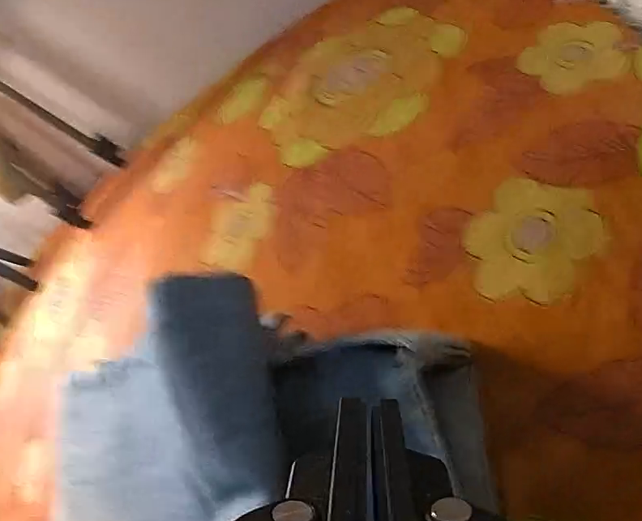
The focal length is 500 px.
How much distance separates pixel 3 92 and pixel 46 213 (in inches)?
8.77

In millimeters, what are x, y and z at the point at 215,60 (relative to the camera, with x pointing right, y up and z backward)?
(-119, 222, -517)

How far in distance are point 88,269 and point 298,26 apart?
334 millimetres

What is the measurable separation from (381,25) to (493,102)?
0.164 meters

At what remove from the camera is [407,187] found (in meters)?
0.267

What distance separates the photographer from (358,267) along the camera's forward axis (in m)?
0.259

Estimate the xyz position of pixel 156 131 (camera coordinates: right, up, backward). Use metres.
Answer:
(-0.199, 0.156, -0.567)

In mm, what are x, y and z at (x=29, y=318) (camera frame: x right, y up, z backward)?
(-381, -70, -571)

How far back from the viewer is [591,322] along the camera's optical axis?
17.1cm

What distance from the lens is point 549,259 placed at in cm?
19.5

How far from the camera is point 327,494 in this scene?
0.084 meters

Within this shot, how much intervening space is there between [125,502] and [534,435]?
19.9 cm

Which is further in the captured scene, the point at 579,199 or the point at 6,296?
the point at 6,296

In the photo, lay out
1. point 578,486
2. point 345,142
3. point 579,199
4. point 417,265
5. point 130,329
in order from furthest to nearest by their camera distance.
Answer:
point 130,329, point 345,142, point 417,265, point 579,199, point 578,486

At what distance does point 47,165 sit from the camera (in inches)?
23.14

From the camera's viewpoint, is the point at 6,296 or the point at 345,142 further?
the point at 6,296

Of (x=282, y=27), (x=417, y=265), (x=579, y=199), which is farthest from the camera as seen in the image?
(x=282, y=27)

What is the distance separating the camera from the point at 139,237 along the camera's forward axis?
44.7cm

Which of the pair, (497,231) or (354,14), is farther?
(354,14)

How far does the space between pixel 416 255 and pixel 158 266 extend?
9.22 inches

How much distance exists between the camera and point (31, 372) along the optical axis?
1.597 feet

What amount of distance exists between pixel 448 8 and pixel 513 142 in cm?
16.3

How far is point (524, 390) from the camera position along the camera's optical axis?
17.5 centimetres
